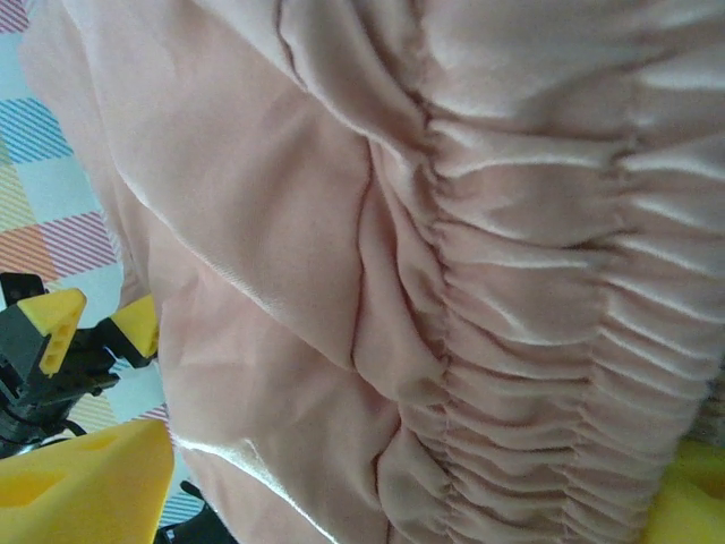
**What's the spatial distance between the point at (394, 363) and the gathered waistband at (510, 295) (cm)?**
2.6 centimeters

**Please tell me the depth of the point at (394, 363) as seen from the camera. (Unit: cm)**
8.2 centimeters

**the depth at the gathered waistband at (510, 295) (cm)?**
6.6 centimeters

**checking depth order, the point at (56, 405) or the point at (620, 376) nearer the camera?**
the point at (620, 376)

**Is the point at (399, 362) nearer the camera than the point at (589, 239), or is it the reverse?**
the point at (589, 239)

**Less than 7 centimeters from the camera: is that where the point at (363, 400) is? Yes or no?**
no

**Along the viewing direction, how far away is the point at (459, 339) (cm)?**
7.5 centimeters

